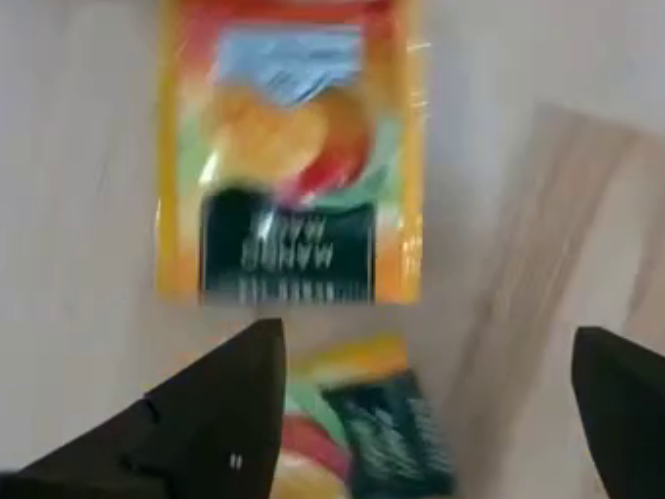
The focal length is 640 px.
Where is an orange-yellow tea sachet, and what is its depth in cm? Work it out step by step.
Position in the image: (290, 106)
Edge pixels: (161, 141), (421, 148)
Span in pixels = sqrt((421 - 161)^2 + (148 - 141)^2) = 260 px
Actual span: about 6.2 cm
Distance from the camera = focal length * actual span / span in pixels = 640 * 6.2 / 260 = 15.3 cm
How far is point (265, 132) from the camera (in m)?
0.150
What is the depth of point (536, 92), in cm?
16.3
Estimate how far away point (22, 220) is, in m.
0.150
